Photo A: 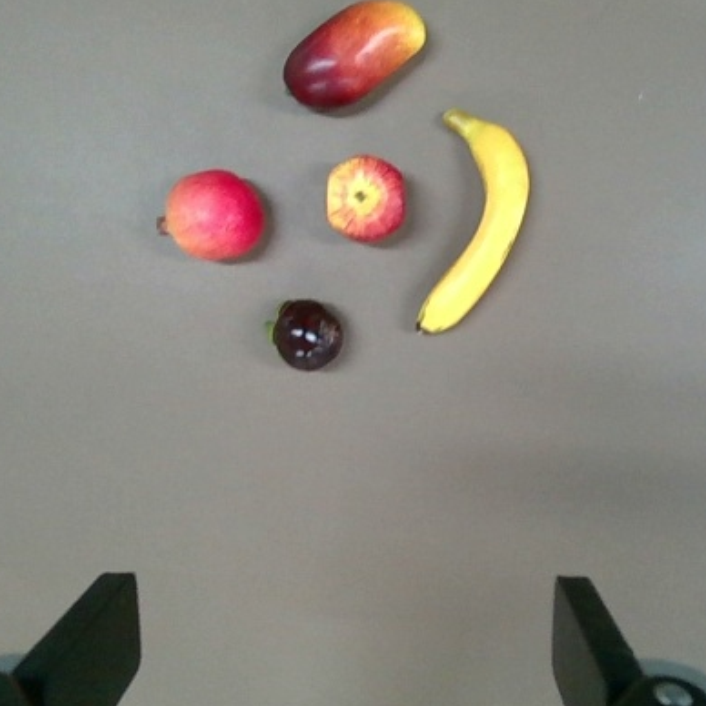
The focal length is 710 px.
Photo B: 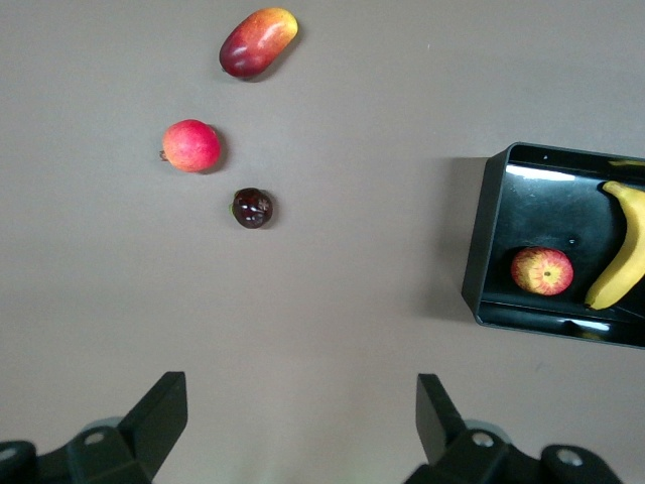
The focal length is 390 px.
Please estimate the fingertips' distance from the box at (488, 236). Approx. 16.5 inches.
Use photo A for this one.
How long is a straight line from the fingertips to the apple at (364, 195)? Approx. 17.2 inches.
